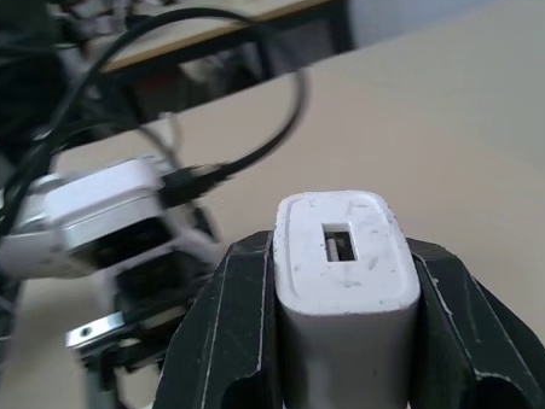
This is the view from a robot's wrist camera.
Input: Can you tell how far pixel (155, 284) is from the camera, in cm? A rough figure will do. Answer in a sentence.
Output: The distance from the camera to pixel (155, 284) comes out to 22 centimetres.
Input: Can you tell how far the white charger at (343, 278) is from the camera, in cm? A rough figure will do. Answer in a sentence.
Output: The estimated depth of the white charger at (343, 278) from the camera is 7 centimetres.
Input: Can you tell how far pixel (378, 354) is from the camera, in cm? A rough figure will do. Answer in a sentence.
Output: From the viewpoint of this photo, pixel (378, 354) is 7 centimetres away.
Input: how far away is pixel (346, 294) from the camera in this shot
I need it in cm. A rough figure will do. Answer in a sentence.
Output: The scene depth at pixel (346, 294) is 7 centimetres.
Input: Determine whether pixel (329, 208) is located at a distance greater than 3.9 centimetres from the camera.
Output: yes
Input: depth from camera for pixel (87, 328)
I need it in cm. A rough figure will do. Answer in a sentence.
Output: Pixel (87, 328) sits 22 centimetres from the camera.
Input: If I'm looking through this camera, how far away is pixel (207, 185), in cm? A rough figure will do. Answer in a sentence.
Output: The z-distance from the camera to pixel (207, 185) is 22 centimetres.
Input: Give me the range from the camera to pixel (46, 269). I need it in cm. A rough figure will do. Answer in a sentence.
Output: The range from the camera to pixel (46, 269) is 31 centimetres.
